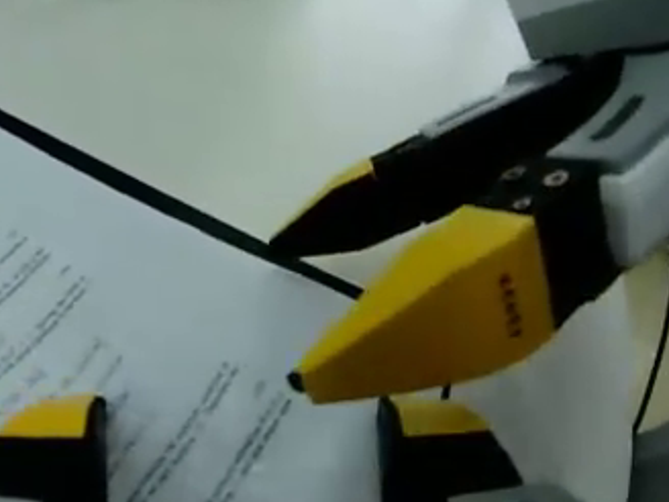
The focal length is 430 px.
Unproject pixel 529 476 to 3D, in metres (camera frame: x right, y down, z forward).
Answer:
(0.084, 0.092, 0.146)

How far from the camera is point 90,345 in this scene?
124 millimetres

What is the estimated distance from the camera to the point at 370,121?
11.11 inches

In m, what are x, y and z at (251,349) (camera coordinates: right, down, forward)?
(-0.027, 0.034, 0.141)

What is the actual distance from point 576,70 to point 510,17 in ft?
2.704

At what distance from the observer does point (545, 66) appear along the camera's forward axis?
0.137 meters

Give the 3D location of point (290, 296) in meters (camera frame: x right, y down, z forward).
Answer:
(-0.016, 0.017, 0.161)

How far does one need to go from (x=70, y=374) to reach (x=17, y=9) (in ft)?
1.364

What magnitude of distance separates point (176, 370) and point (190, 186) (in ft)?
0.327

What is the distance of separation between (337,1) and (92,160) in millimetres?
415

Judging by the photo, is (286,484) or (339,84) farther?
(339,84)

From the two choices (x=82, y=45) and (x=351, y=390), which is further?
(x=82, y=45)

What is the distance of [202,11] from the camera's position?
1.179ft

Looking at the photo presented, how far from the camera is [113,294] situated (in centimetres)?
13.9

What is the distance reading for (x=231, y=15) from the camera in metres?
0.365

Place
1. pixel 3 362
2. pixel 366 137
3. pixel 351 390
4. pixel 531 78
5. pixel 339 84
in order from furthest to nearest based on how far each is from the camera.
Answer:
1. pixel 339 84
2. pixel 366 137
3. pixel 531 78
4. pixel 3 362
5. pixel 351 390

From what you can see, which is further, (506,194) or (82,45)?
(82,45)

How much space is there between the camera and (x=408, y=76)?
1.159ft

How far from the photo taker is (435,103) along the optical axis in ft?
1.086

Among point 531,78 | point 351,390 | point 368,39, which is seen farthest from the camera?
point 368,39

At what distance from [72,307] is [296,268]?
9.2cm

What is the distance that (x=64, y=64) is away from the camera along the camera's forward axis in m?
0.244

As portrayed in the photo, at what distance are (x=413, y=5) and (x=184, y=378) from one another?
0.621 meters
